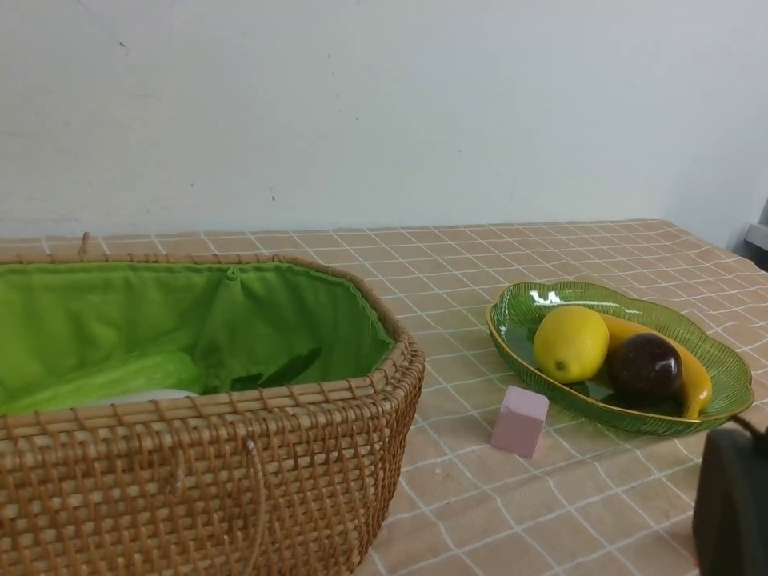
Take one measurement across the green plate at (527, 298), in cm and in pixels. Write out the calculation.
Physical size ≈ 23.3 cm
Edge pixels: (487, 318), (751, 403)
Size in pixels = √((751 - 487)² + (403 - 318)²) = 277 px
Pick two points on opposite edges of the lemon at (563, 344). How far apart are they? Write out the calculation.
Physical size ≈ 6.3 cm
Edge pixels: (534, 344), (608, 344)
Size in pixels = 608 - 534 = 74 px
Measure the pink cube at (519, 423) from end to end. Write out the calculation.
Physical size ≈ 4.6 cm
Edge pixels: (510, 451), (530, 391)
Size in pixels = √((530 - 510)² + (451 - 391)²) = 63 px
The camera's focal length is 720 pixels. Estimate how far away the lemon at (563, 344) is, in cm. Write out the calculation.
Depth = focal length · physical size / size in pixels = 720 · 6.3 / 74 = 61.3 cm
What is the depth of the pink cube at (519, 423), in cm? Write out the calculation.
Depth = focal length · physical size / size in pixels = 720 · 4.6 / 63 = 52.6 cm
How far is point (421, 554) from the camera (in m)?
0.431
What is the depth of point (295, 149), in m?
0.763
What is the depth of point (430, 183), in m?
0.886
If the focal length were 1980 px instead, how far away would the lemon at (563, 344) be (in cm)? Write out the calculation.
Depth = focal length · physical size / size in pixels = 1980 · 6.3 / 74 = 168.6 cm
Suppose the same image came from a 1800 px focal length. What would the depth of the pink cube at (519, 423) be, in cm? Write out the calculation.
Depth = focal length · physical size / size in pixels = 1800 · 4.6 / 63 = 131.4 cm
